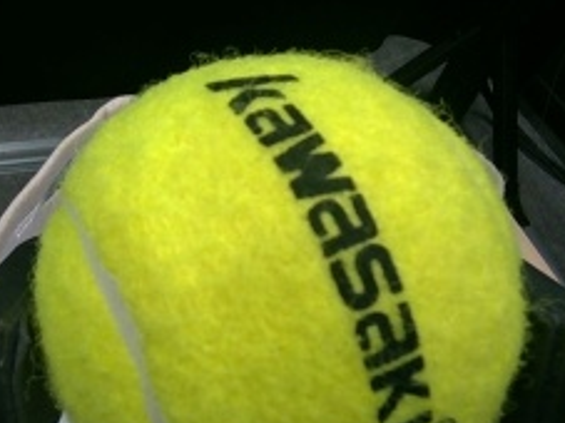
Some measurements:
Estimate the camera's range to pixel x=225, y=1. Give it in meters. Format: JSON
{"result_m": 1.214}
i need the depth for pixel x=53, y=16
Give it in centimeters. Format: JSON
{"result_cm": 108.5}
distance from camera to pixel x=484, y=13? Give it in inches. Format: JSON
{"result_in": 55.3}
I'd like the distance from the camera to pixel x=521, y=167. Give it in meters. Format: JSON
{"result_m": 1.547}
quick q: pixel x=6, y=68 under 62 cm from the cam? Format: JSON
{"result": false}
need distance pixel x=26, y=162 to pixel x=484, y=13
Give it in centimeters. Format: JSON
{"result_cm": 115.4}
